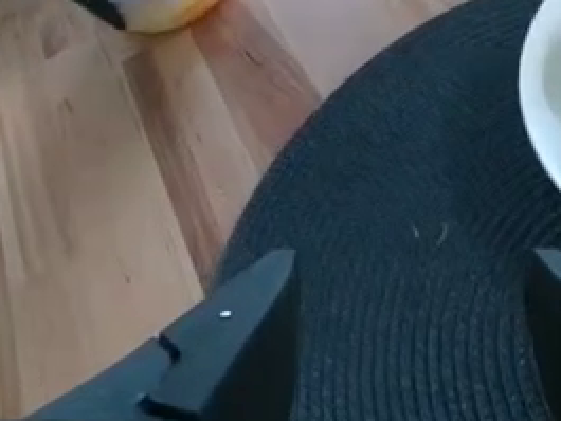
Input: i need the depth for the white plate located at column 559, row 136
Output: 27.1 centimeters
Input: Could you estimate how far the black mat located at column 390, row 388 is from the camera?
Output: 25.4 centimeters
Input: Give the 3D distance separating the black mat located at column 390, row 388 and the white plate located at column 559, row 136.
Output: 12.2 centimeters
